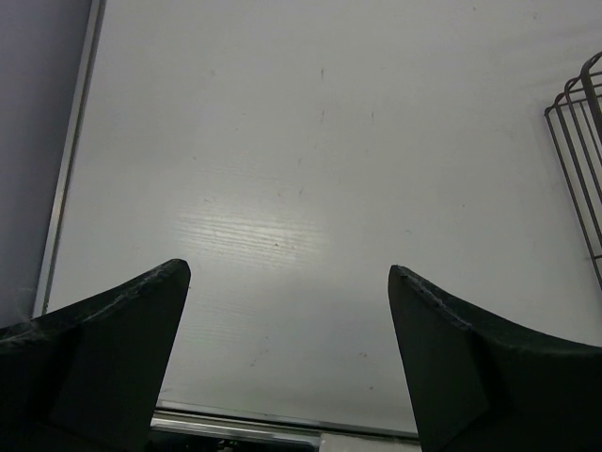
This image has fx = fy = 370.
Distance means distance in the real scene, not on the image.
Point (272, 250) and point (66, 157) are 29.2 centimetres apart.
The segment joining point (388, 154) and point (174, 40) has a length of 31.9 centimetres.
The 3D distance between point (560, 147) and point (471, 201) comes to 13.9 centimetres.
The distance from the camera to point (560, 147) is 47.1 centimetres.
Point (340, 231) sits 45.8 centimetres from the camera.
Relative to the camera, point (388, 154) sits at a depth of 46.9 centimetres.
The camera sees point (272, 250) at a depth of 45.5 centimetres.
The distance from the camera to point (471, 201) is 46.3 centimetres.
